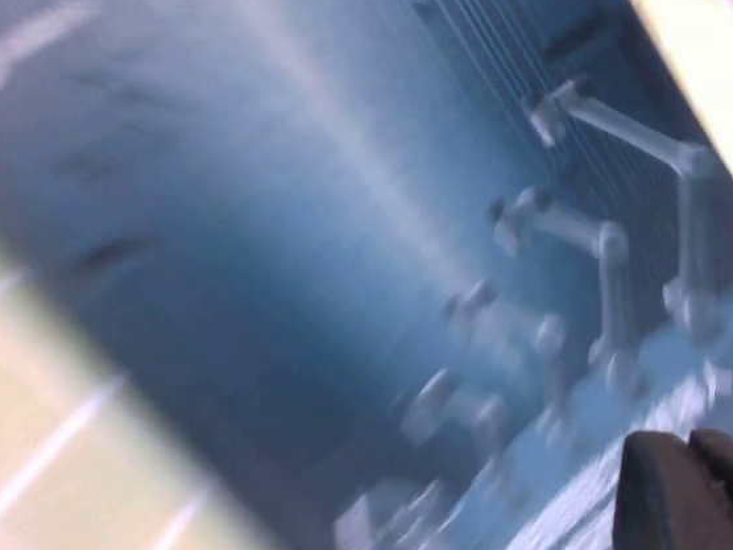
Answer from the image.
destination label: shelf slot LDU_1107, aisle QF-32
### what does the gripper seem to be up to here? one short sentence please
it seems to be moving over or reaching toward a flat blue printed picture.

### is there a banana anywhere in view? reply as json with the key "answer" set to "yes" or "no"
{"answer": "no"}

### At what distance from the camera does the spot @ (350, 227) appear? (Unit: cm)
32.4 cm

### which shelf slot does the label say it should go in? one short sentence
it should go in shelf slot LDU_1107.

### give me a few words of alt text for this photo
blurry tilted picture of robot arms

